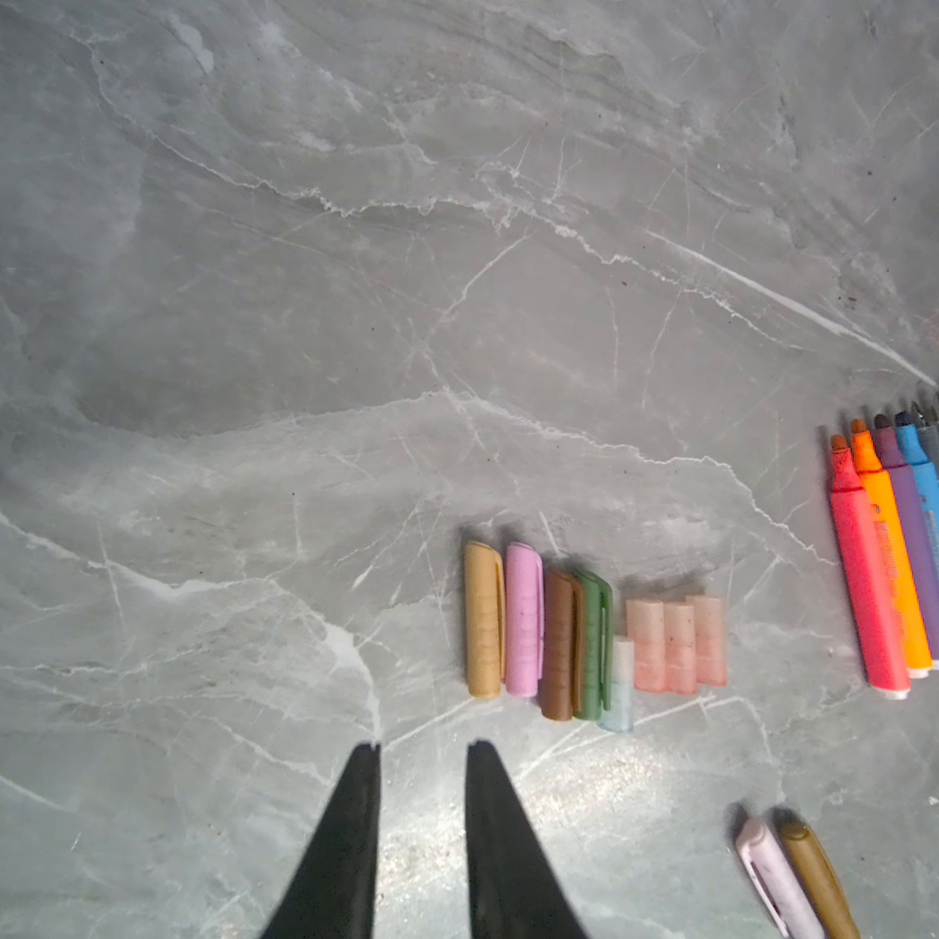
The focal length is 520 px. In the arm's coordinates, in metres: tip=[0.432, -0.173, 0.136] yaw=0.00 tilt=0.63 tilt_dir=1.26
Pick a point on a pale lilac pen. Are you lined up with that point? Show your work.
Pale lilac pen: pixel (764, 866)
Spot straight below the gripper: (355, 652)
Gap right in the picture ≈ 0.186 m
Gap up in the picture ≈ -0.097 m
Picture right, in the arm's axes = (cos(yaw), sin(yaw)) = (cos(0.00), sin(0.00)) = (1.000, 0.000)
Picture up, in the arm's axes = (-sin(yaw), cos(yaw)) = (0.000, 1.000)
Move = gap right * picture right + gap up * picture up = 0.186 * (1.000, 0.000) + (-0.097) * (0.000, 1.000) = (0.186, -0.097) m
Goal = tip + move = (0.432, -0.173) + (0.186, -0.097) = (0.618, -0.270) m
Length of the move = sqrt(0.186^2 + (-0.097)^2) = 0.210 m
Lined up (within 0.02 m)? 0.210 >= 0.02, so no
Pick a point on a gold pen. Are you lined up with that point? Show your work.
Gold pen: pixel (814, 878)
Spot straight below the gripper: (355, 652)
Gap right in the picture ≈ 0.213 m
Gap up in the picture ≈ -0.105 m
Picture right, in the arm's axes = (cos(yaw), sin(yaw)) = (cos(0.00), sin(0.00)) = (1.000, 0.000)
Picture up, in the arm's axes = (-sin(yaw), cos(yaw)) = (0.000, 1.000)
Move = gap right * picture right + gap up * picture up = 0.213 * (1.000, 0.000) + (-0.105) * (0.000, 1.000) = (0.213, -0.105) m
Goal = tip + move = (0.432, -0.173) + (0.213, -0.105) = (0.645, -0.278) m
Length of the move = sqrt(0.213^2 + (-0.105)^2) = 0.237 m
Lined up (within 0.02 m)? 0.237 >= 0.02, so no
